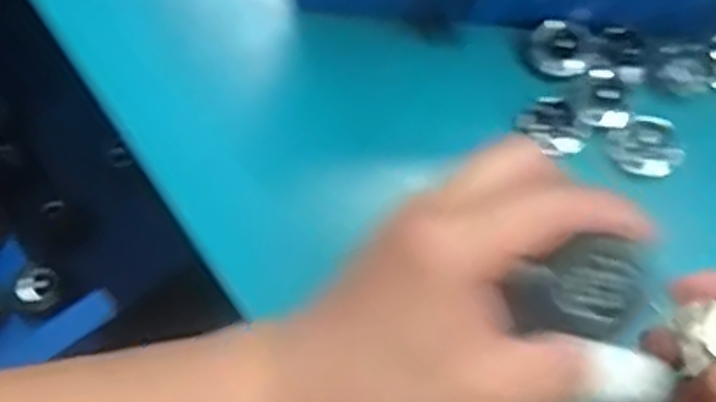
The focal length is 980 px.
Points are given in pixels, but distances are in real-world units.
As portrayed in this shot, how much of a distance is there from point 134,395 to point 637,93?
0.24m

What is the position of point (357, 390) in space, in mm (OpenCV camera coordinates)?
(0, 61, 318)

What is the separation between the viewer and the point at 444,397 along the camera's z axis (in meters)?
0.32

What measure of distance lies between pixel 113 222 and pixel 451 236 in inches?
15.80

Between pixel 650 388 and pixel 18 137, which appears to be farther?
pixel 18 137

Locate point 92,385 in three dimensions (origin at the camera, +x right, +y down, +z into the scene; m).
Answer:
(-0.092, 0.064, 0.344)

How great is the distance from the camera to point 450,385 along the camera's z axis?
0.32 meters

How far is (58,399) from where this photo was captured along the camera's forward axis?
341 millimetres

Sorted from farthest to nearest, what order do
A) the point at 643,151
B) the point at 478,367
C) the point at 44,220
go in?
the point at 44,220
the point at 643,151
the point at 478,367

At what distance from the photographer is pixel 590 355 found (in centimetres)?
31.6

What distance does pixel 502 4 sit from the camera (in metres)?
0.42

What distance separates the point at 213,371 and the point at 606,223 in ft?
0.46

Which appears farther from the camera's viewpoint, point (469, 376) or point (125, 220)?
point (125, 220)

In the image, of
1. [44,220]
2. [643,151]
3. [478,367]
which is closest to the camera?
[478,367]

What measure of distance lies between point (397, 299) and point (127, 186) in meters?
0.39

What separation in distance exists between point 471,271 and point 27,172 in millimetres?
450

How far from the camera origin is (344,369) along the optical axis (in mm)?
319

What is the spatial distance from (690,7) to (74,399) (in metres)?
0.29

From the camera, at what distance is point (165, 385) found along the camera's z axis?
33.6 cm

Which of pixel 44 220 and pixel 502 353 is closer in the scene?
pixel 502 353

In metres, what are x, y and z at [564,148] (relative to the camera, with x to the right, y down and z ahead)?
(0.085, -0.022, 0.402)

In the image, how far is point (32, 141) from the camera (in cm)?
67.9

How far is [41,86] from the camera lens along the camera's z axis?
68.1cm
